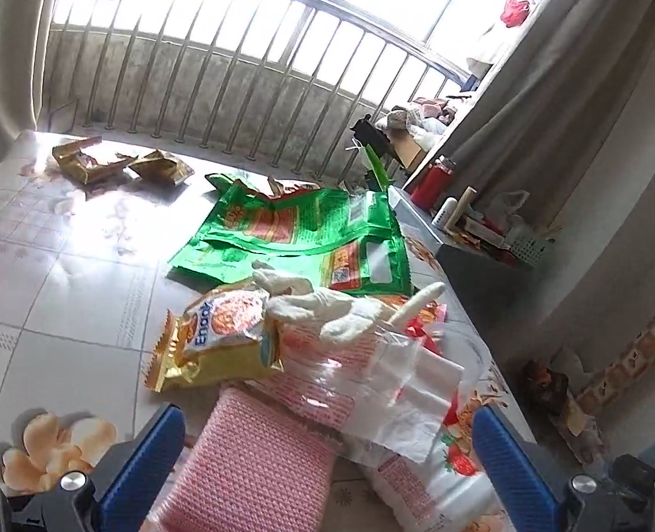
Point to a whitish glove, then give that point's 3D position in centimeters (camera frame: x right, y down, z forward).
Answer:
(324, 309), at (-0.2, 2.9, 23.6)

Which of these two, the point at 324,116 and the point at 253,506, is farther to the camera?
the point at 324,116

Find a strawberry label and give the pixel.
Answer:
(440, 494)

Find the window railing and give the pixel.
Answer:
(266, 72)

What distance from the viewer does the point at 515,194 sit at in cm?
118.4

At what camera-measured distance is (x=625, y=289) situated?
4.046 feet

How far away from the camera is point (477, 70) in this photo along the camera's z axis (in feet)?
5.691

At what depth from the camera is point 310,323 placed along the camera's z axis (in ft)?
0.750

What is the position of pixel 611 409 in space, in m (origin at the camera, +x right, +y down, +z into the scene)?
(1.418, 0.650, 1.235)

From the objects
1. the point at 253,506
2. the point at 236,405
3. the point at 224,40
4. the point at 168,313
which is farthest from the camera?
the point at 224,40

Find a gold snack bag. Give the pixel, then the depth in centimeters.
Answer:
(214, 343), 21.4 centimeters

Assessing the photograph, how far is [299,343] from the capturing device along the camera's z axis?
229 mm

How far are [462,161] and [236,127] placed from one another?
1.319 m

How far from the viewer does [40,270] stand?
23.3cm

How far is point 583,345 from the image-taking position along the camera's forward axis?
4.680 feet

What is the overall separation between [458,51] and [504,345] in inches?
71.97

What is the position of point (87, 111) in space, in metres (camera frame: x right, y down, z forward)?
(-1.359, -0.944, 1.571)

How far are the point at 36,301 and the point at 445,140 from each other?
1178mm

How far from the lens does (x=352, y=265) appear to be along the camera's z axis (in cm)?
32.2

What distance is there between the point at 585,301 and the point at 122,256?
1.563 meters

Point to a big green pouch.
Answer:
(300, 234)

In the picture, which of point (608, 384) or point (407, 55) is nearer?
point (608, 384)
